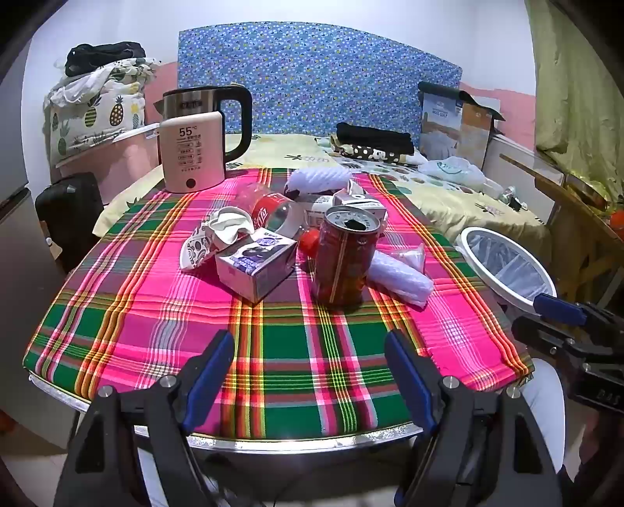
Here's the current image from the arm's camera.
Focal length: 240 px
Quick one: depth of the red can at (343, 257)?
(1) 20.9 inches
(2) 7.6 inches
(3) 12.6 inches
(4) 34.8 inches
(2) 7.6 inches
Quick one: depth of the plaid table at (156, 312)?
(1) 2.1 inches
(2) 4.1 inches
(3) 7.7 inches
(3) 7.7 inches
Quick one: depth of the purple carton at (257, 265)?
(1) 11.6 inches
(2) 8.2 inches
(2) 8.2 inches
Quick one: depth of the steel kettle at (195, 152)?
(1) 32.3 inches
(2) 7.2 inches
(3) 15.2 inches
(3) 15.2 inches
Quick one: depth of the cola bottle at (269, 209)?
(1) 5.4 inches
(2) 10.6 inches
(2) 10.6 inches
